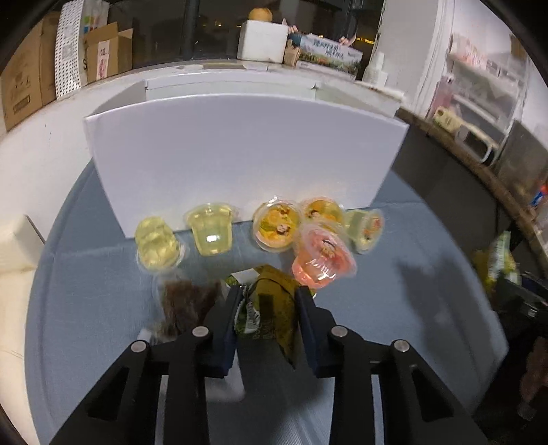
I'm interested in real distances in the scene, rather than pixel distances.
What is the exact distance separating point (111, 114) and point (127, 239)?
12.0 cm

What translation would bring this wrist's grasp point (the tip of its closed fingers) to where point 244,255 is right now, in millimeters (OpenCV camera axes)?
(-22, -19, 48)

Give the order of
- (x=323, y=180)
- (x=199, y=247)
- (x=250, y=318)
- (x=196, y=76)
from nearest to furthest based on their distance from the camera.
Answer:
(x=250, y=318), (x=199, y=247), (x=323, y=180), (x=196, y=76)

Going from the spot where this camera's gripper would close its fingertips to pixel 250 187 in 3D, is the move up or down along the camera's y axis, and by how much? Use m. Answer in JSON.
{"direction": "up", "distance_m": 0.076}

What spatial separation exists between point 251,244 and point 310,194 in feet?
0.246

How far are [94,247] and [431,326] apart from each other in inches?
13.54

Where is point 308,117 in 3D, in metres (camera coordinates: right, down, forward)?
(0.028, -0.087, 0.133)

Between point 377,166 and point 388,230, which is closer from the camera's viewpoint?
point 377,166

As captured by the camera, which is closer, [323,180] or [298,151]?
[298,151]

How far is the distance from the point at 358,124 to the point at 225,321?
0.174 meters

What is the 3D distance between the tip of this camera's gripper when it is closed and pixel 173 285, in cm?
6.9

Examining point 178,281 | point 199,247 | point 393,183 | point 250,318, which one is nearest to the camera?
point 250,318

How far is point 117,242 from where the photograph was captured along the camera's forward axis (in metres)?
0.164

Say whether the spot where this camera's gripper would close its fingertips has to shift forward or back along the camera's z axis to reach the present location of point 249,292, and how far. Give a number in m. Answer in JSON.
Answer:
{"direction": "back", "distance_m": 0.022}

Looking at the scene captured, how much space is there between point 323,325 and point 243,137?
0.125m

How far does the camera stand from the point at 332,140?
0.156 metres

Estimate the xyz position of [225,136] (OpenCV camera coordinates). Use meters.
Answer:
(-0.030, -0.068, 0.128)

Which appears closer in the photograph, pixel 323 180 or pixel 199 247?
pixel 199 247

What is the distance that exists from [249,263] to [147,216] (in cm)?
9.7

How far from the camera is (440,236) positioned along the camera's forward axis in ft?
0.818

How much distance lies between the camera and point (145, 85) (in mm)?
204

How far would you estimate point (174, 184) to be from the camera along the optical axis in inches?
5.68

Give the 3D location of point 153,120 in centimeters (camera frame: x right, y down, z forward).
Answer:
(-7.3, -7.2, 10.1)

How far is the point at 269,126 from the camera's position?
0.132 meters

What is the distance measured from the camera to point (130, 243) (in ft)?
0.542

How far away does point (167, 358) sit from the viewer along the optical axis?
63mm

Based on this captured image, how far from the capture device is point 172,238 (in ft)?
0.530
